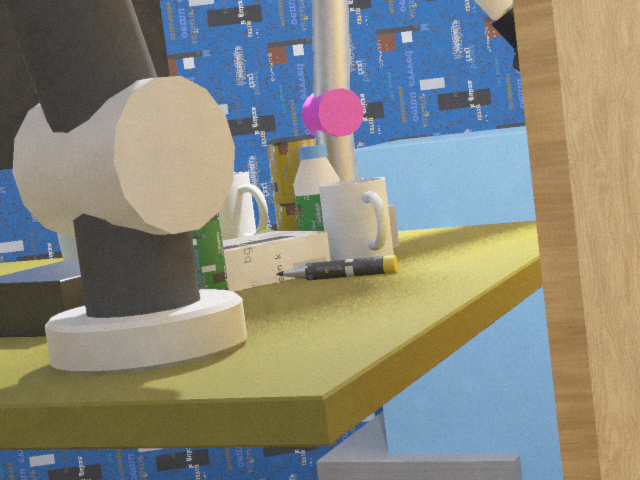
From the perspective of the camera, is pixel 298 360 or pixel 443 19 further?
pixel 443 19

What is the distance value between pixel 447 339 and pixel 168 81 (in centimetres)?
27.5

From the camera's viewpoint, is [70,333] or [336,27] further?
[336,27]

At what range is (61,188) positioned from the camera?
920 mm

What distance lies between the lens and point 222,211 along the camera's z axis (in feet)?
4.970

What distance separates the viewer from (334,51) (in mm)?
1482

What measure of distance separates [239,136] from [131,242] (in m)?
2.919

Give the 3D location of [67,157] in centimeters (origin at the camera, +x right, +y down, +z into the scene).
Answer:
(-17.3, -5.7, 90.7)

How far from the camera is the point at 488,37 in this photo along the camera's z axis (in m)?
3.835

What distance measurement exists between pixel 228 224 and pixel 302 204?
162 mm

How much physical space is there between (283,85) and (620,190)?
3.057 metres

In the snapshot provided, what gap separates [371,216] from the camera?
52.00 inches

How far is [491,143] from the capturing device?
113.26 inches

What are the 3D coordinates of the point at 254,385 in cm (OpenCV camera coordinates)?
(-4.0, 8.9, 80.6)

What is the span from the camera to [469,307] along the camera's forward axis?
1023mm

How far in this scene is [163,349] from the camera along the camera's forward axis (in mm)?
895

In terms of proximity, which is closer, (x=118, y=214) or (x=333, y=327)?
(x=118, y=214)
